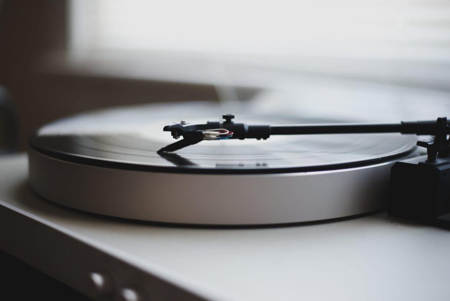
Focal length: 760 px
The vinyl record at (205, 155) lies at roughly 60.0 cm from the camera.
The circular platter at (209, 170) lies at roughly 54.4 cm from the camera.
The spot at pixel (221, 256) lies at roughly 51.5 cm from the camera.
The spot at pixel (147, 175) lies at roughly 55.0 cm from the camera.
The spot at pixel (418, 207) lies at roughly 57.3 cm from the camera.
The spot at pixel (227, 200) lies at roughly 54.5 cm from the camera.
The 3D distance between the spot at pixel (227, 200) and the circular platter at (209, 170) comes to 2.5 cm.
